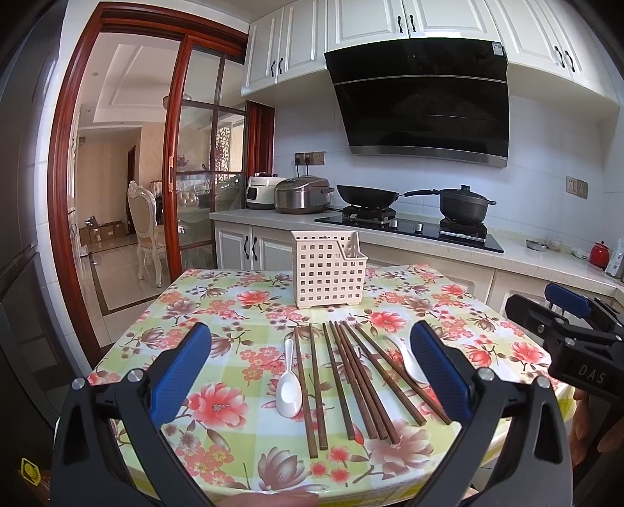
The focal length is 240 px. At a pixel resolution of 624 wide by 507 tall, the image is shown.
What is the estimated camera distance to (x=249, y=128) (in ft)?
5.396

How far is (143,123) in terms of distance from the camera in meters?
3.405

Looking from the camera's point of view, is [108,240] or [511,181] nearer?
[511,181]

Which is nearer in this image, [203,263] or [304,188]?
[304,188]

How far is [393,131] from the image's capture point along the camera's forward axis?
1.084 meters

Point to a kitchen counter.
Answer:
(518, 257)

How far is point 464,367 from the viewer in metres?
0.070

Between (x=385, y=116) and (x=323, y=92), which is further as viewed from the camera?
(x=323, y=92)

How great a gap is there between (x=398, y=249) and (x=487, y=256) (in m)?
0.317

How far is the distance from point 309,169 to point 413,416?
5.305 ft

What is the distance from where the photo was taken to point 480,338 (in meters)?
0.357

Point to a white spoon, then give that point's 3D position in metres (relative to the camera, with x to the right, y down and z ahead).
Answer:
(288, 390), at (-0.027, 0.160, 0.256)

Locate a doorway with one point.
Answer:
[116, 218]

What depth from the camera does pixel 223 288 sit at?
1.845 ft

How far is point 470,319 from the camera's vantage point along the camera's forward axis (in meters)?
0.427

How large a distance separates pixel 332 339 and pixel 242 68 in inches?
79.76

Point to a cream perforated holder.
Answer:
(327, 268)

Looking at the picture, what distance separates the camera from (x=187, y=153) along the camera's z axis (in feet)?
4.366

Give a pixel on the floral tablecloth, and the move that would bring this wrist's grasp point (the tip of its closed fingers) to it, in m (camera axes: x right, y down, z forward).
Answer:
(218, 312), offset (-0.186, 0.078, 0.324)

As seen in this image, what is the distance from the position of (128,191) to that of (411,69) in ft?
8.558

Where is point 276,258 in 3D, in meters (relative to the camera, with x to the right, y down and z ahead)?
(-0.171, 0.009, 1.176)

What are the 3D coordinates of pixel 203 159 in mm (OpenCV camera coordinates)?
(-745, -672, 1452)
